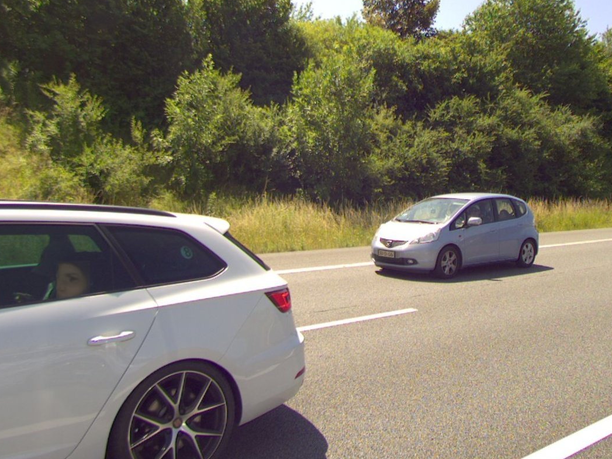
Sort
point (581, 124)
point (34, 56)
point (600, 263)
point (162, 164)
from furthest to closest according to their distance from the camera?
1. point (581, 124)
2. point (34, 56)
3. point (162, 164)
4. point (600, 263)

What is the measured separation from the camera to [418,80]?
27370mm

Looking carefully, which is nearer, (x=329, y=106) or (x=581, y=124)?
(x=329, y=106)

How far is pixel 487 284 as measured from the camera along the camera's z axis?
942 cm

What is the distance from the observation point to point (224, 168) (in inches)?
833

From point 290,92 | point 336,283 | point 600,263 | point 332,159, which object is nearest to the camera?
point 336,283

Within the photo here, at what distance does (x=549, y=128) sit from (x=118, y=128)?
20032 millimetres

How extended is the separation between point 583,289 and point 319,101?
13.3 m

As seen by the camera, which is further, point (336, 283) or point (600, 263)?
point (600, 263)

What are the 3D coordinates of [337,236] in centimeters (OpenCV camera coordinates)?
(91, 18, 1619)

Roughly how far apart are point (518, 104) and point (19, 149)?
22353mm

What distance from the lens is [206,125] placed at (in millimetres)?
18089

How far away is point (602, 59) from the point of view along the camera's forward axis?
38.5 metres

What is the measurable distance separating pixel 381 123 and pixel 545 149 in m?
9.05

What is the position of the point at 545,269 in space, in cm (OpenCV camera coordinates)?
(471, 76, 1112)

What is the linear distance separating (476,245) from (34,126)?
45.4 ft

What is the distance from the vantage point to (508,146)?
2649cm

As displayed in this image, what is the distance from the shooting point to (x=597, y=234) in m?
19.4

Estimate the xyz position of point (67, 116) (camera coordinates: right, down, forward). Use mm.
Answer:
(-6999, -3249, 17611)

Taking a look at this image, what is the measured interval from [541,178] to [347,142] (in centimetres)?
1434

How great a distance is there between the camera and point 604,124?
99.2ft

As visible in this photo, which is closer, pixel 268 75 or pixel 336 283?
pixel 336 283

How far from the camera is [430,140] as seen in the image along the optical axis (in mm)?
24774
